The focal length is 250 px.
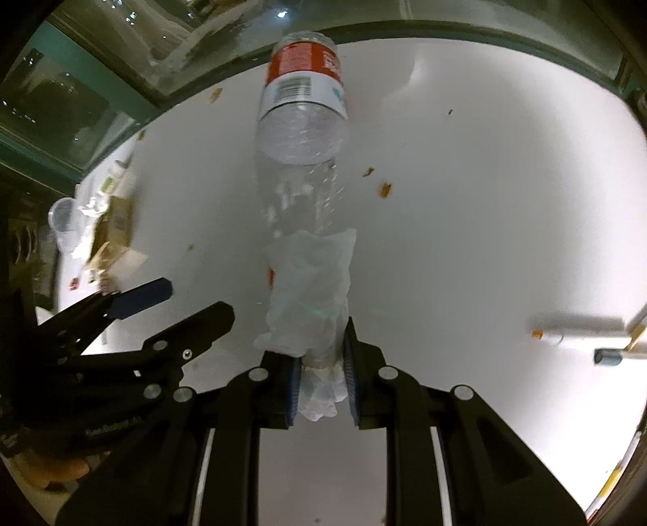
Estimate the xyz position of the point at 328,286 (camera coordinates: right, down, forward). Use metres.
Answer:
(0.003, 0.007, 0.098)

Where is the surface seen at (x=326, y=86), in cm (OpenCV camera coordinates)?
(0.4, -12.3, 13.5)

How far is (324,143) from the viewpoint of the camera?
139 millimetres

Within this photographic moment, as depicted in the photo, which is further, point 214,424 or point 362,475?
point 362,475

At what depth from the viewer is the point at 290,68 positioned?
132mm

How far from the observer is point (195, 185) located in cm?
21.8

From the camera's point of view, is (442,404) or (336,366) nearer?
(442,404)

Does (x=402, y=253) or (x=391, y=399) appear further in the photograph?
(x=402, y=253)

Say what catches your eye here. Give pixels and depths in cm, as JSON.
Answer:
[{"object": "crumpled white tissue", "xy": [311, 291], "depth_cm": 9.6}]

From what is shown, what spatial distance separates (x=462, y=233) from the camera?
0.133 meters

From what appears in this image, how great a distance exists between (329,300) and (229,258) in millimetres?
116

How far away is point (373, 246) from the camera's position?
14.9cm

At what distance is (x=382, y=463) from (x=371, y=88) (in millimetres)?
290

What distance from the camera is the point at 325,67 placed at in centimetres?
14.1

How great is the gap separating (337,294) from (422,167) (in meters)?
0.113

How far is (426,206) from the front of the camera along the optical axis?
0.143 metres

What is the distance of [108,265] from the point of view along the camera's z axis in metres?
0.258

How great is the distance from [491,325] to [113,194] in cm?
53.0
